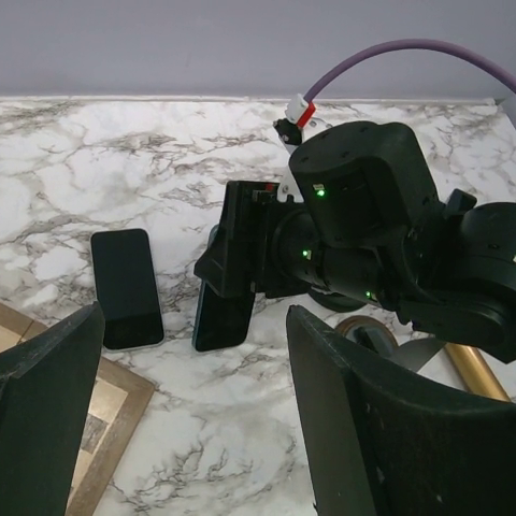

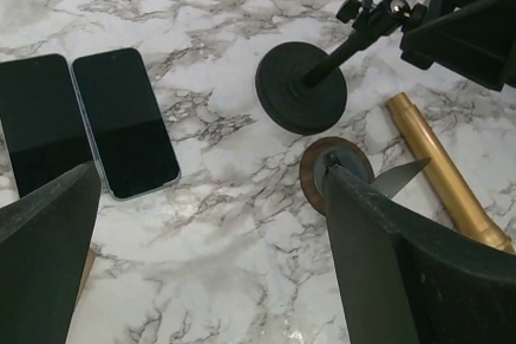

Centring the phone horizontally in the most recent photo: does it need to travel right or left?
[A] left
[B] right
B

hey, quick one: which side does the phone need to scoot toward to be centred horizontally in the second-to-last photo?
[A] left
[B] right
B

